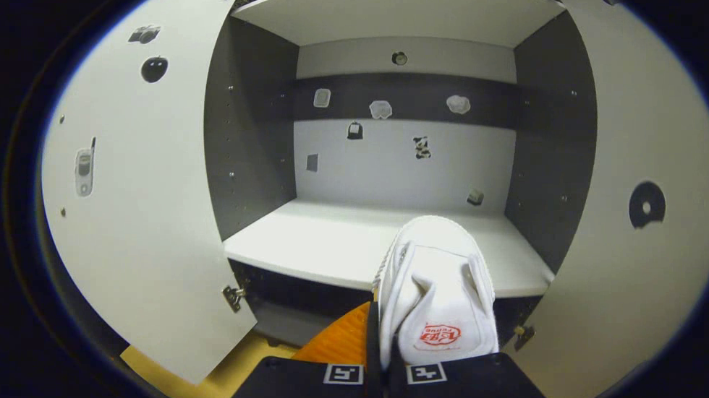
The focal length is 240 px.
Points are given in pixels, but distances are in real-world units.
Going straight from point (341, 172) to point (299, 109) covers 197 mm.
Going straight from point (293, 234) to point (351, 85) covers 361 mm.
Going straight from point (326, 292) to point (507, 290) covers 383 mm.
